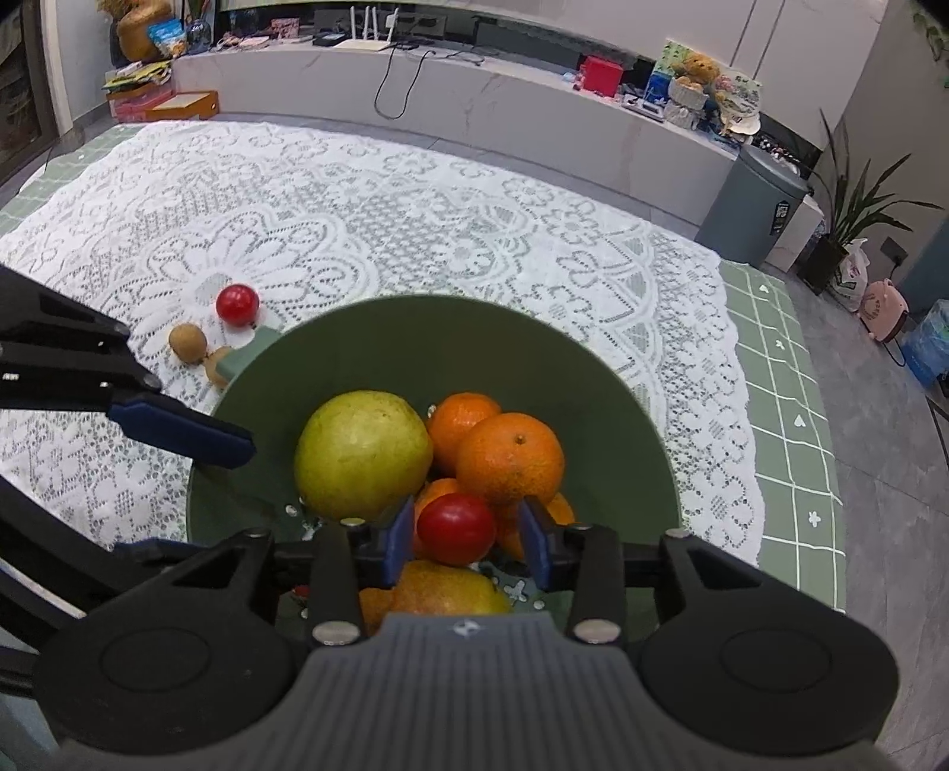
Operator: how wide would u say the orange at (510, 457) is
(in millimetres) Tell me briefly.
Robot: The orange at (510, 457): about 47 millimetres.
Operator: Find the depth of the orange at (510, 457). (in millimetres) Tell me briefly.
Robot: Estimated at 179 millimetres.
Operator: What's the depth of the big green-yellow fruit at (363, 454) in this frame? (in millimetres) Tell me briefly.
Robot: Somewhere near 186 millimetres.
